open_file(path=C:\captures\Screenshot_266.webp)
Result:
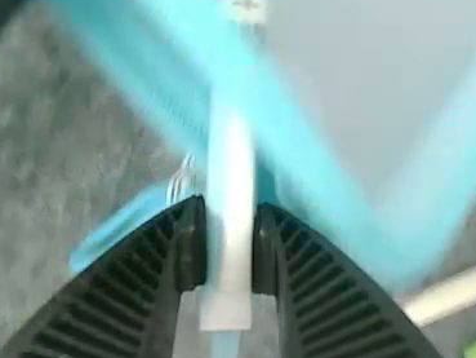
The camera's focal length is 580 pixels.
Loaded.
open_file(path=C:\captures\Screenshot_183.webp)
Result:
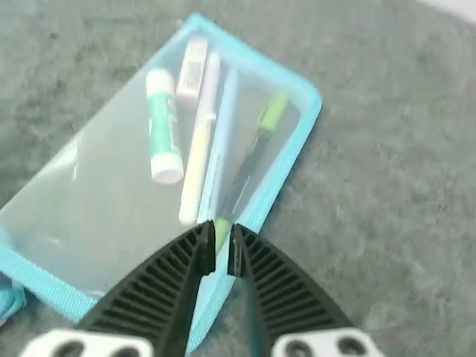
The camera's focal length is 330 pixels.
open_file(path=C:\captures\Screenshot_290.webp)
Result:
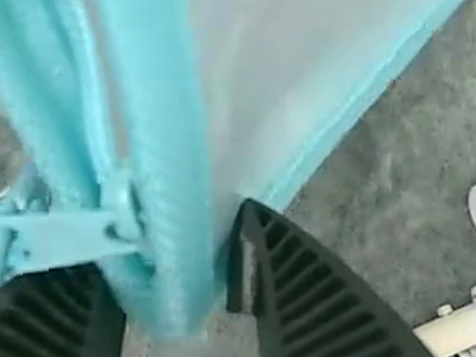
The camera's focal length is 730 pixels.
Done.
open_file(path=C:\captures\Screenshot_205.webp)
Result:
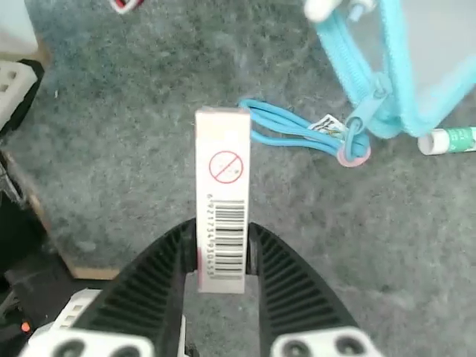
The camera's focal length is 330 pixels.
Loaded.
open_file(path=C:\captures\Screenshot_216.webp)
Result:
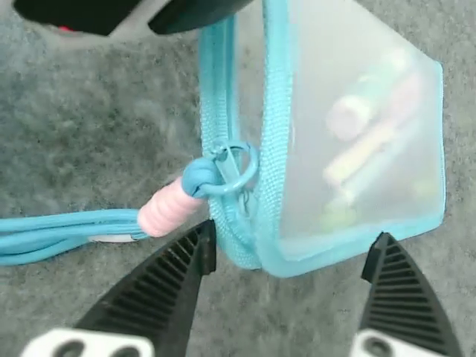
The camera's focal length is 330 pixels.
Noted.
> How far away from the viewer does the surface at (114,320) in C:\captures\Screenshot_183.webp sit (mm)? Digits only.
81
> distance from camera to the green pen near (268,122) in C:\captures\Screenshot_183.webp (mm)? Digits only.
260
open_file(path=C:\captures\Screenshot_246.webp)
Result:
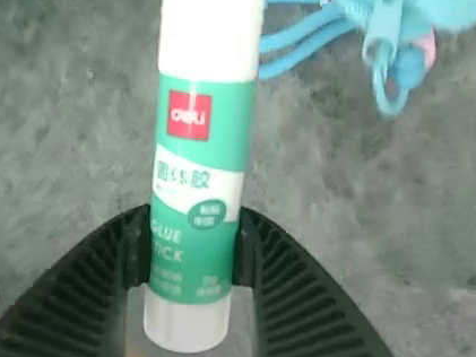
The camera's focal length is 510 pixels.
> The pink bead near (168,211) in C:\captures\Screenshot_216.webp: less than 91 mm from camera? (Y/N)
N.
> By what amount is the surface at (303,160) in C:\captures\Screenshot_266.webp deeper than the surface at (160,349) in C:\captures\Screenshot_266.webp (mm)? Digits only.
28
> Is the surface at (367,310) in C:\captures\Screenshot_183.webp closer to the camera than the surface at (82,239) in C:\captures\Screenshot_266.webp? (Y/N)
Y.
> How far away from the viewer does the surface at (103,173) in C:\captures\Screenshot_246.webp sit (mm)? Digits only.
231
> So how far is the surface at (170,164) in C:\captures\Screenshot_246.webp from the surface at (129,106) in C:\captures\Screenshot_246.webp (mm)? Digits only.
118
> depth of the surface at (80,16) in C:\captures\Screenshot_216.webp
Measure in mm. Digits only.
85
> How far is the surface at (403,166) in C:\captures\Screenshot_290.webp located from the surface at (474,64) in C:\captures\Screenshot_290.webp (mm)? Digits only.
41
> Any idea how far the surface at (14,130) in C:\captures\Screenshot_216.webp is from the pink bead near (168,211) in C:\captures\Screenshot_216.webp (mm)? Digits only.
104
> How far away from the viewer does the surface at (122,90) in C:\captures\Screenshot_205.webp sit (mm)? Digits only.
232
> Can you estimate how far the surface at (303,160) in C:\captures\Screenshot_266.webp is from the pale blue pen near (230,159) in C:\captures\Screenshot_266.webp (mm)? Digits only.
16
